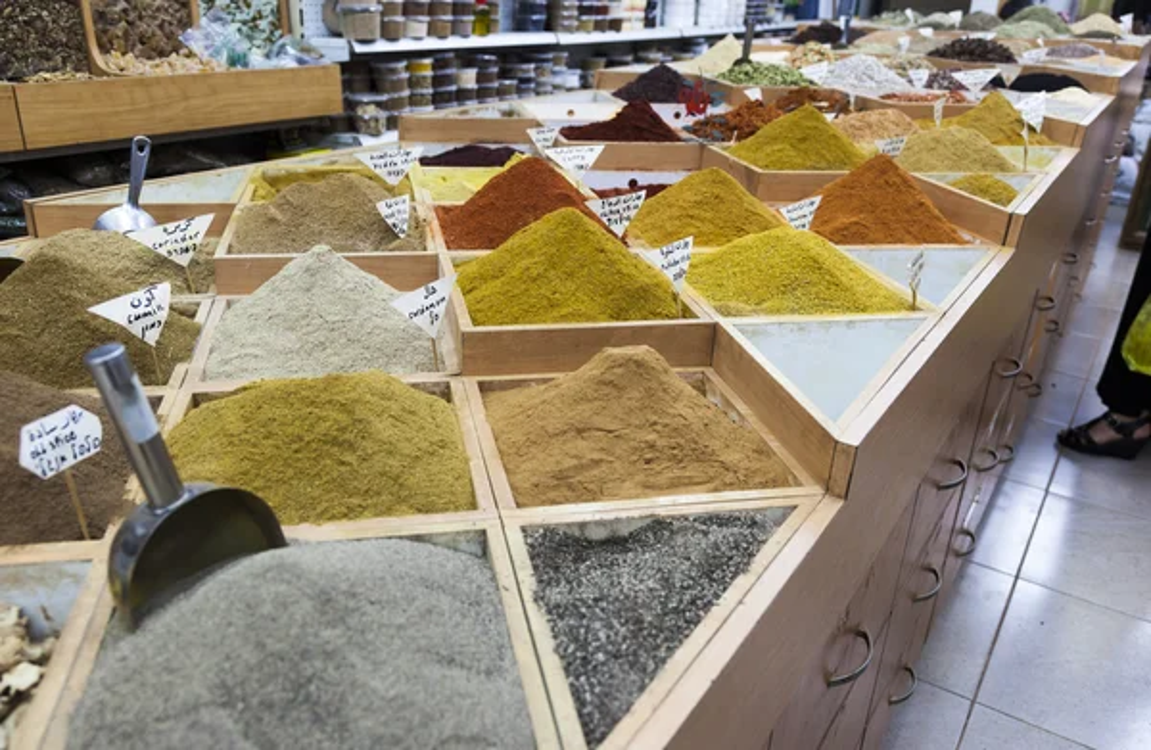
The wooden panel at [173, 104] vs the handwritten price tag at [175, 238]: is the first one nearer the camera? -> No.
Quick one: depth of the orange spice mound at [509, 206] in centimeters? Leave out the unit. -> 199
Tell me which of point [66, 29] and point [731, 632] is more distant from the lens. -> point [66, 29]
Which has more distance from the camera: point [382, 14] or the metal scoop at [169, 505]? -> point [382, 14]
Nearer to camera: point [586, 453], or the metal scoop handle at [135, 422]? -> metal scoop handle at [135, 422]
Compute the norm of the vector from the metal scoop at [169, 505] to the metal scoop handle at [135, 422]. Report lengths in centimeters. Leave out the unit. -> 11
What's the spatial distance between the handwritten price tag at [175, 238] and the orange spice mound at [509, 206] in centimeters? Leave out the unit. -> 52
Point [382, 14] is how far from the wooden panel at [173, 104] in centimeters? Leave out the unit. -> 86
